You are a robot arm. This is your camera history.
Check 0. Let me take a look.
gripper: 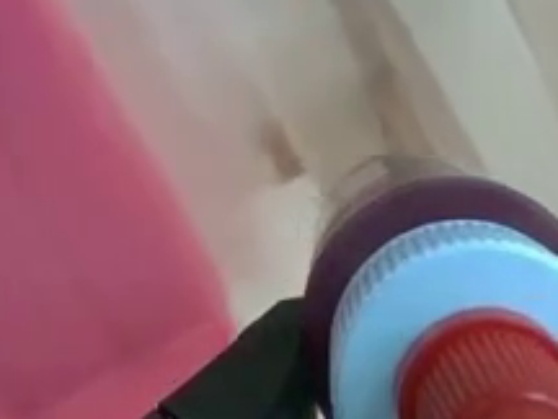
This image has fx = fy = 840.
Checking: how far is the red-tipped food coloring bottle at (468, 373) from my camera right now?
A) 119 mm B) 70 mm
B
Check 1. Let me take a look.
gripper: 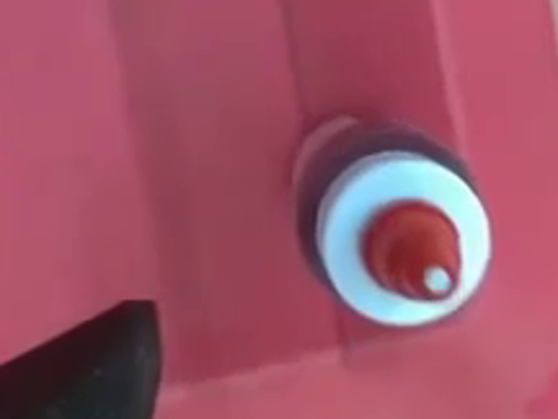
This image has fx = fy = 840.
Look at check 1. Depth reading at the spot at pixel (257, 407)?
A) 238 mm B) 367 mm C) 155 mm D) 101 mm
A
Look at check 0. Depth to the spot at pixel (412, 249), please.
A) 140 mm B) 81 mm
B
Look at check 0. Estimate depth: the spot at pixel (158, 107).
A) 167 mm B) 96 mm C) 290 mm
C
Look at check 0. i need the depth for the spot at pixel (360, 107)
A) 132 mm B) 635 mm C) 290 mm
C
